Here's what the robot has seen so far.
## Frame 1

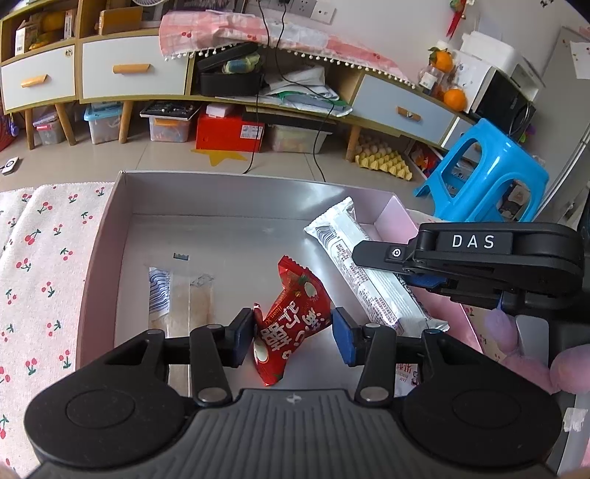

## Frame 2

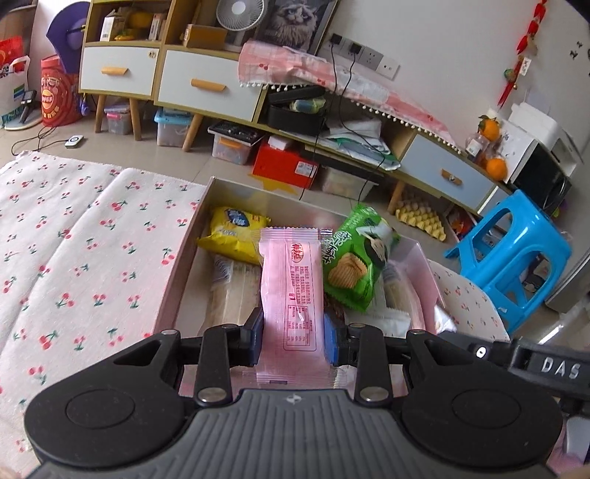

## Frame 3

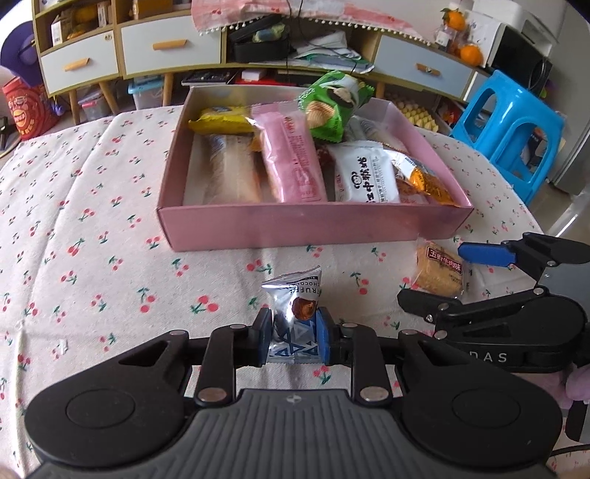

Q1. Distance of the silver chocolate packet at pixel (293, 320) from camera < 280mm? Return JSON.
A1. {"value": true}

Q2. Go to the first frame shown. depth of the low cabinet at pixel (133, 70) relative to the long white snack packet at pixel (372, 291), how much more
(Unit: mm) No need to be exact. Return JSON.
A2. {"value_mm": 393}

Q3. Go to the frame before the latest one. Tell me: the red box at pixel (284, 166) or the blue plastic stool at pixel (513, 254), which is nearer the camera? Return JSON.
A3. {"value": "blue plastic stool"}

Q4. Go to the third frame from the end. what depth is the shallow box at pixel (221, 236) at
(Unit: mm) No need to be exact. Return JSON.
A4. {"value_mm": 213}

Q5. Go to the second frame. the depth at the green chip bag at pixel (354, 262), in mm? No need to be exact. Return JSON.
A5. {"value_mm": 191}

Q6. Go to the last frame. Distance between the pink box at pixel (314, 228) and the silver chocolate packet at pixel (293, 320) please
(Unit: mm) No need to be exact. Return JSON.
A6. {"value_mm": 72}

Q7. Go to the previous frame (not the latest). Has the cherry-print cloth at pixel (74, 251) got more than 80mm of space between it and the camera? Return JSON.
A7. {"value": true}

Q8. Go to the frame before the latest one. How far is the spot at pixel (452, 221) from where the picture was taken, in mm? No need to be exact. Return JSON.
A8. {"value_mm": 1285}

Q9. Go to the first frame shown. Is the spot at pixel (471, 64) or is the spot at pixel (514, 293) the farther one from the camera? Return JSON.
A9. {"value": "spot at pixel (471, 64)"}

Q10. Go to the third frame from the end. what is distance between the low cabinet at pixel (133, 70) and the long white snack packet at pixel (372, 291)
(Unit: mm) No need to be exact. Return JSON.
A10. {"value_mm": 846}

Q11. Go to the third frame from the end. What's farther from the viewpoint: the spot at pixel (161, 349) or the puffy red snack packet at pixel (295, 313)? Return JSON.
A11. {"value": "puffy red snack packet at pixel (295, 313)"}

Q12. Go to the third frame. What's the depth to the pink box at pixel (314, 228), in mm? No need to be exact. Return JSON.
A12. {"value_mm": 187}

